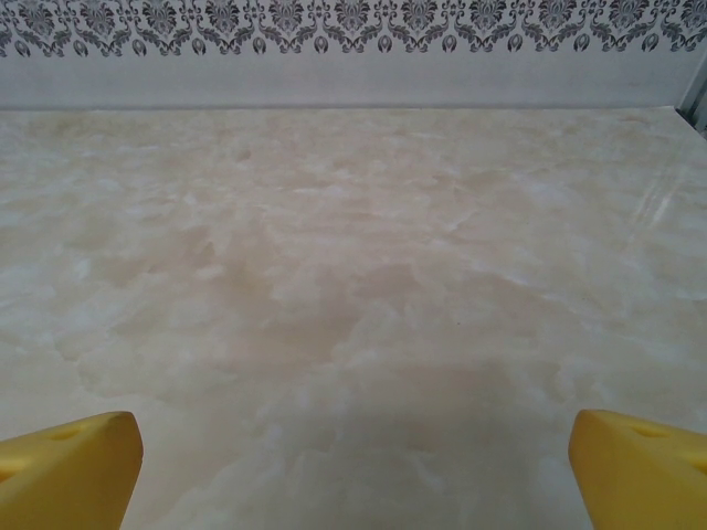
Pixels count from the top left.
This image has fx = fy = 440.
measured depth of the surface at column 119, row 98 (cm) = 45.1
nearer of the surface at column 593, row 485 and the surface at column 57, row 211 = surface at column 593, row 485
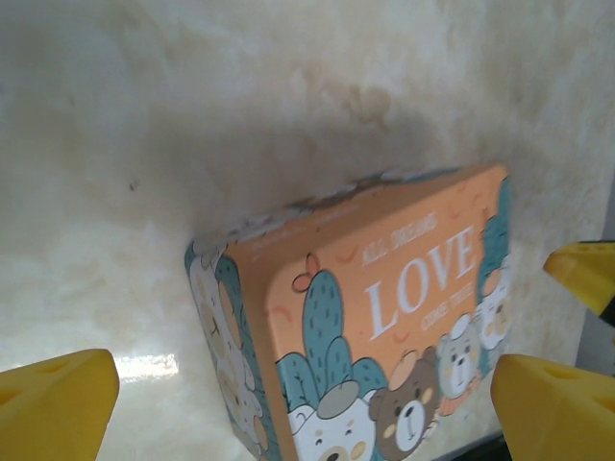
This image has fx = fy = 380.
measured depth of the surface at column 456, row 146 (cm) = 31.1
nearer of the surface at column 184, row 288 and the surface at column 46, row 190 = surface at column 46, row 190
